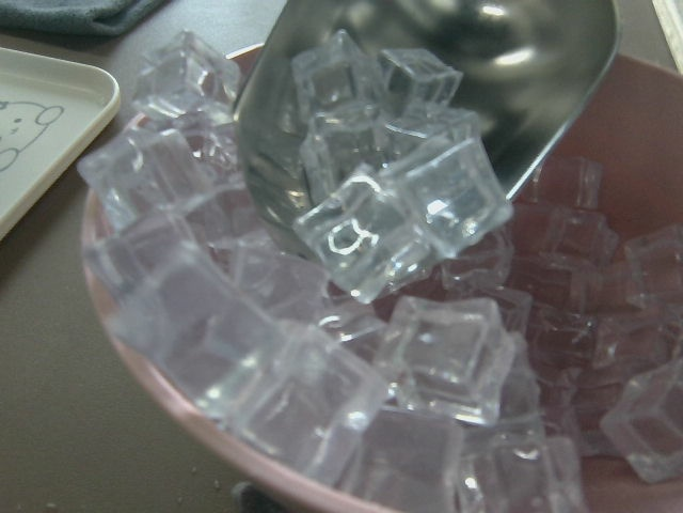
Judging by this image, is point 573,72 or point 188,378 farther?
point 573,72

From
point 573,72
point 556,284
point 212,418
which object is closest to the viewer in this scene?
point 212,418

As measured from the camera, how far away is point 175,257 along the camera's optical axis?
117 millimetres

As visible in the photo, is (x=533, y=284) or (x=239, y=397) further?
(x=533, y=284)

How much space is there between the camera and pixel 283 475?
87 mm

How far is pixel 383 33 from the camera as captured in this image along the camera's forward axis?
0.560 feet

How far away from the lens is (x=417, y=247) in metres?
0.14

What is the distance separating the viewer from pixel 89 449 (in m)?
0.18

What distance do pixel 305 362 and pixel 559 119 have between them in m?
0.12

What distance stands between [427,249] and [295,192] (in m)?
0.05

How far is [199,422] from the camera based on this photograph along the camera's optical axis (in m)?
0.09

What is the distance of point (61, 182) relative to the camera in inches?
10.39

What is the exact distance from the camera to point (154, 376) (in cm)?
9.6

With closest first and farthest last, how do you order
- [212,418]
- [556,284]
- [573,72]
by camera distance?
[212,418], [573,72], [556,284]

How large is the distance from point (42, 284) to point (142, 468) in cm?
10.1

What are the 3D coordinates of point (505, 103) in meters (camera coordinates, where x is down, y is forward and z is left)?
(-0.053, 0.168, -0.055)

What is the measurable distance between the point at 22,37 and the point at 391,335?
0.37m

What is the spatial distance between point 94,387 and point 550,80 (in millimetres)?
201

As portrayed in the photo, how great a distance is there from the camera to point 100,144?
0.927 ft

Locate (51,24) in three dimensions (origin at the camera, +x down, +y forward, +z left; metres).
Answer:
(-0.165, 0.346, 0.203)

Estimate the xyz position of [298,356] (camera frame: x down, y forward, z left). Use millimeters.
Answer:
(22, 112, 10)

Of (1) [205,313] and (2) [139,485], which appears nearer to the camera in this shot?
(1) [205,313]

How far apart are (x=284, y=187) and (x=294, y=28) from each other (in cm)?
5.7
